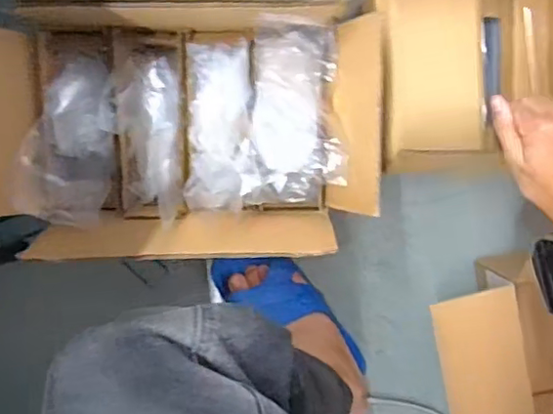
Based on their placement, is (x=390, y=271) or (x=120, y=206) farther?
(x=390, y=271)

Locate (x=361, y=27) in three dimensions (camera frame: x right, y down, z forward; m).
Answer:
(0.081, -0.173, 0.564)

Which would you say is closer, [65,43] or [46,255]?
[46,255]

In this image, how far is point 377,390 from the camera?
2.714 ft

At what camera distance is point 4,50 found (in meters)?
0.591

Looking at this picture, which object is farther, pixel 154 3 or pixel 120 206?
pixel 120 206

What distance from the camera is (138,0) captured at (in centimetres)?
54.3

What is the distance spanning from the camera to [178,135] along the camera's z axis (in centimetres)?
61.5

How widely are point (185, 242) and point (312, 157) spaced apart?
0.153 metres

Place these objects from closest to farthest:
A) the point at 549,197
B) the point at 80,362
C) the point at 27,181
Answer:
1. the point at 80,362
2. the point at 549,197
3. the point at 27,181

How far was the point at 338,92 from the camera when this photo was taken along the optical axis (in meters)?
0.608

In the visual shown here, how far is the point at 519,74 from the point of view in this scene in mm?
651

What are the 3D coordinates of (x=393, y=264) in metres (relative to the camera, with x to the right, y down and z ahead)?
(0.159, 0.078, 0.797)

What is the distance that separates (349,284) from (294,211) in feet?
0.685

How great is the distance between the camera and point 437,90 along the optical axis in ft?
2.064

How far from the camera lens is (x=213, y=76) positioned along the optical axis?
596 mm

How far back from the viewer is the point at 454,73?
0.624 metres

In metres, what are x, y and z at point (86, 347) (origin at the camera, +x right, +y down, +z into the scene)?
(-0.118, 0.087, 0.363)

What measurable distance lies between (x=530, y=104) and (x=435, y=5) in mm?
163

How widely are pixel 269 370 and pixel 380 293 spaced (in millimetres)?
406

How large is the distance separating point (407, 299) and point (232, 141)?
0.364m

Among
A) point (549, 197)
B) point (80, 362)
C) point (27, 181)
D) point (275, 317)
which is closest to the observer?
point (80, 362)

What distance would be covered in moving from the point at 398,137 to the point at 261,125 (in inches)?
6.05
